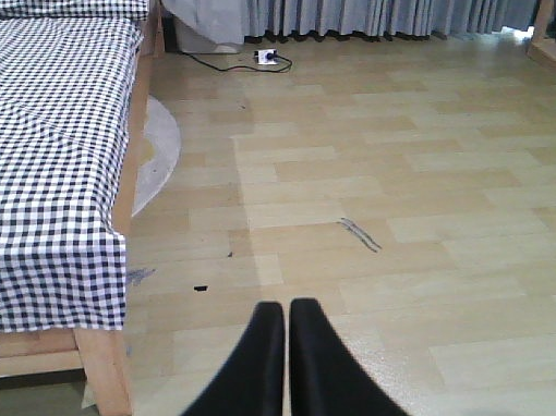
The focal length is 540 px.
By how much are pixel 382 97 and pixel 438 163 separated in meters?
0.545

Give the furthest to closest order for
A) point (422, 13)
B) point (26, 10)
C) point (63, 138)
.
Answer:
point (422, 13), point (26, 10), point (63, 138)

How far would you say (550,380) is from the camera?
48.70 inches

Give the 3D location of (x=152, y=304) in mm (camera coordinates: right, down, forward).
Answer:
(-285, 219, 1235)

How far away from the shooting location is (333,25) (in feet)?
10.274

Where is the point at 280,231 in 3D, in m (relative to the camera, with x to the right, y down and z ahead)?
(0.008, 0.064, 1.460)

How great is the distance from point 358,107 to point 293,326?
212.0 centimetres

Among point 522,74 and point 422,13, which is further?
point 422,13

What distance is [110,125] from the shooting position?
3.117 ft

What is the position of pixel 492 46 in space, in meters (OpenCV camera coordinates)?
(1.250, -0.945, 3.140)

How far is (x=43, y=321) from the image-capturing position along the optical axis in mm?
931

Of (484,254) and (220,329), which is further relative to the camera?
(484,254)

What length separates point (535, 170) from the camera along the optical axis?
5.803ft

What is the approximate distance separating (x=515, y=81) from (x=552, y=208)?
0.818 m

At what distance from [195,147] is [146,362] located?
0.886 metres

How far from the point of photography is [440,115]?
2091 millimetres

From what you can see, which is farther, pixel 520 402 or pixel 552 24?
pixel 552 24

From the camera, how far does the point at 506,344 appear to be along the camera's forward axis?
3.822 ft

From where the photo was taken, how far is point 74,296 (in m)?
0.906

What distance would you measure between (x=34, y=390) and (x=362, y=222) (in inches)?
35.15

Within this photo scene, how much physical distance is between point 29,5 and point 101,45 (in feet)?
1.125

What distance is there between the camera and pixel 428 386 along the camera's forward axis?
1073mm

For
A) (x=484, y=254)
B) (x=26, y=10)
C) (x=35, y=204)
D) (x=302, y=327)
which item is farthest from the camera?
(x=26, y=10)
